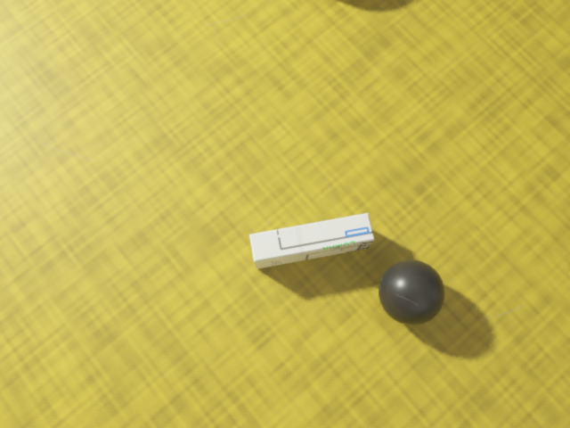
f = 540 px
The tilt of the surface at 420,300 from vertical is 69 deg.
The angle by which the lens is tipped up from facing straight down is 14 deg.
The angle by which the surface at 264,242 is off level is 0 deg.
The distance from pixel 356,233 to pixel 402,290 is 4.4 centimetres.
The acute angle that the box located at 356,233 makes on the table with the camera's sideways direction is 10 deg.
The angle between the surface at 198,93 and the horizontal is 0 deg.
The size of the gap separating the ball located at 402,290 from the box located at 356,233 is 1.8 centimetres.
